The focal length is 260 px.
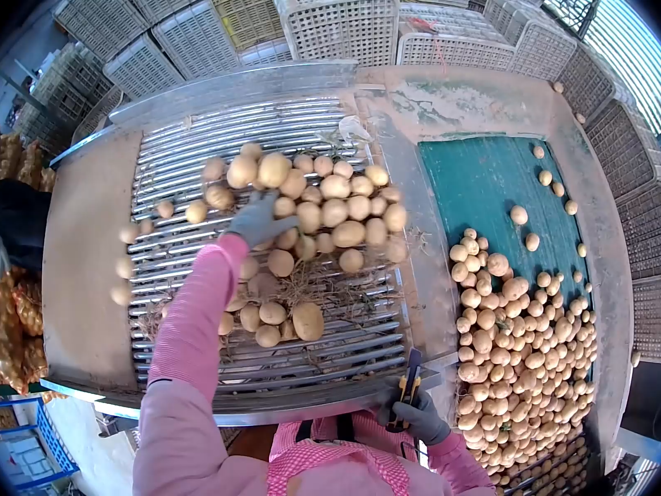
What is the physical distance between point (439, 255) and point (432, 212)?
0.419 feet

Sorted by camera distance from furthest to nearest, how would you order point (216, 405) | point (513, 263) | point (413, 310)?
point (513, 263) > point (413, 310) > point (216, 405)

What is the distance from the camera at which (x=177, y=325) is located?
0.262 m

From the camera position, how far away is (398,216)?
52.6 centimetres

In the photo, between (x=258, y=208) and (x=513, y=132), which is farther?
(x=513, y=132)

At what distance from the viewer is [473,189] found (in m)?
0.738

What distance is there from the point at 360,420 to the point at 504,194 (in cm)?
81.4

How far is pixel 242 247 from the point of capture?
0.393m

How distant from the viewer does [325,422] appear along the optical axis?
43.9cm

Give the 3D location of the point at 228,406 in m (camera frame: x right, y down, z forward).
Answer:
(-0.203, 0.314, 0.408)

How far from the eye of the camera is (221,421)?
0.334 metres

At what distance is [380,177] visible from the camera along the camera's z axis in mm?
550

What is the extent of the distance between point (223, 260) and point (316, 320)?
20.2 cm

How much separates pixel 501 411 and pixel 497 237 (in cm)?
56.0

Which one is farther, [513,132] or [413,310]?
[513,132]

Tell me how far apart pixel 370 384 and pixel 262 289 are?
0.295 m

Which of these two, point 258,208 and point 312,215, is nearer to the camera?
point 258,208

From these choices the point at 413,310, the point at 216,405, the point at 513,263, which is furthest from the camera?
the point at 513,263

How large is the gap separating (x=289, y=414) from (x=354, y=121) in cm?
68.6

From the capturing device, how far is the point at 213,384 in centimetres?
26.7

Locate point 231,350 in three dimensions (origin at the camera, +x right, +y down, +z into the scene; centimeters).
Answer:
(-20.6, 21.3, 47.4)

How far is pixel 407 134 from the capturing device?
2.474 feet

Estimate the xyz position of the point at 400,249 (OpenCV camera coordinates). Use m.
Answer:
(0.144, 0.003, 0.516)
